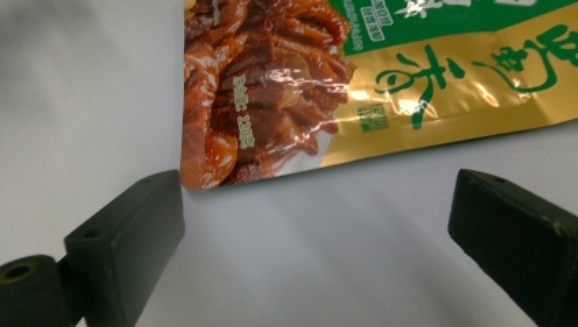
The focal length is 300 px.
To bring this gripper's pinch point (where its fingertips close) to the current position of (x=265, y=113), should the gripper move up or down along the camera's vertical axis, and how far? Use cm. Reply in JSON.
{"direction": "up", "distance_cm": 3.3}

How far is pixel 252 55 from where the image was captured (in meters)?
0.171

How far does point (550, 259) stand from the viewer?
6.1 centimetres

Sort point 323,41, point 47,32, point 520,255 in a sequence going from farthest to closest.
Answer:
point 47,32, point 323,41, point 520,255

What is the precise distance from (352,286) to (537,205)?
0.259 feet

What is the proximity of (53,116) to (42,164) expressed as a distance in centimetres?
3.6

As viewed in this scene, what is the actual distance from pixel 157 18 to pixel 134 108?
8.0 centimetres

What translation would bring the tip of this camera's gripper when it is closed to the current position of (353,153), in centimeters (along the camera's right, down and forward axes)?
(2.3, -1.1, 3.1)

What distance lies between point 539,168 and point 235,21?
180 millimetres

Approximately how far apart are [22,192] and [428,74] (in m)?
0.243

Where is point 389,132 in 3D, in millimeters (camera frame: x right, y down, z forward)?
(49, -15, 144)

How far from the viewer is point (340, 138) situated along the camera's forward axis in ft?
0.482

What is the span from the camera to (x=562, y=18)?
14.5 cm

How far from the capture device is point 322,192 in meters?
0.144

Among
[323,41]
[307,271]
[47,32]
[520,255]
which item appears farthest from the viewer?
[47,32]

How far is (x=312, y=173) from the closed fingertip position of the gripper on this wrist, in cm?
3.6

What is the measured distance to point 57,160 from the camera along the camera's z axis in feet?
0.605

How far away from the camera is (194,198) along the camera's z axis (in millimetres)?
156

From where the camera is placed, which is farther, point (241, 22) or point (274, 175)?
point (241, 22)

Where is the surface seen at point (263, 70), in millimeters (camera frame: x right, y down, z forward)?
(-14, -52, 165)

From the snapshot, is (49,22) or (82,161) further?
(49,22)

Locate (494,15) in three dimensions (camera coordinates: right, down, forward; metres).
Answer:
(0.108, -0.077, 0.154)

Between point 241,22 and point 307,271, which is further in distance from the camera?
point 241,22

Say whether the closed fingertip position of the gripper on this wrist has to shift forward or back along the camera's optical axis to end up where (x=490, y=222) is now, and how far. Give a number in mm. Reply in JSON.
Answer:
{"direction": "back", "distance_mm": 37}

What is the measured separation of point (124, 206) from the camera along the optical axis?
72 mm

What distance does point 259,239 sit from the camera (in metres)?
0.141

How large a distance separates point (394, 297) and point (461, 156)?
7.2cm
